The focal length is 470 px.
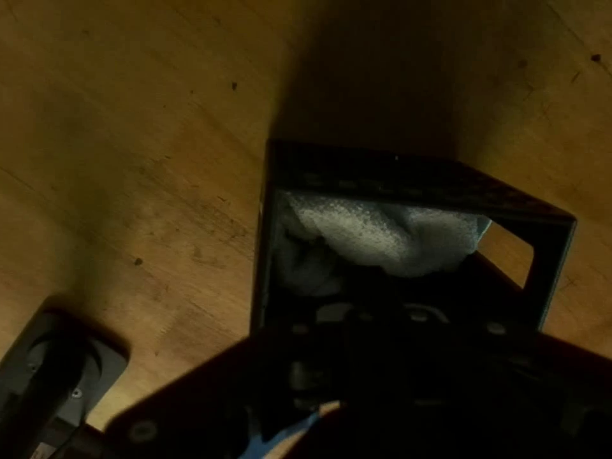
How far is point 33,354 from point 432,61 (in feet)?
1.163

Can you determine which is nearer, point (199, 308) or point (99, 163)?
point (99, 163)

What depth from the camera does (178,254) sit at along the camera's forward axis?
0.340 metres

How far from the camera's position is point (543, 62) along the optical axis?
316 mm

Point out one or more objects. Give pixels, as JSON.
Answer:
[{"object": "black basket", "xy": [354, 171]}, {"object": "white towel", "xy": [361, 231]}]

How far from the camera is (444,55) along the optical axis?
0.309 metres

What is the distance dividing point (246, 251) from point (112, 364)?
14.1 centimetres

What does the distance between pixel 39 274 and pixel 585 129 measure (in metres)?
0.402

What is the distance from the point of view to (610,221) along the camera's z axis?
1.174ft

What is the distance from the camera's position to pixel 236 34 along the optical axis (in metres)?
0.294

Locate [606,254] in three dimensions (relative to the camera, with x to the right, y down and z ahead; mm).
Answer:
(226, 19, 367)

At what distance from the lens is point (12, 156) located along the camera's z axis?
1.007 feet

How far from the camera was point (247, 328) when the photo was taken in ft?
1.197

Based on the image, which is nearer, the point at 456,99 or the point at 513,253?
the point at 456,99

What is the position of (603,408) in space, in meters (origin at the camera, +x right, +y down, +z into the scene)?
(0.058, 0.035, 0.095)

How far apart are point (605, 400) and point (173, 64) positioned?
28.4 cm

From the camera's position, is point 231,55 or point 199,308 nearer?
point 231,55

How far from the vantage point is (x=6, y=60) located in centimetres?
28.7
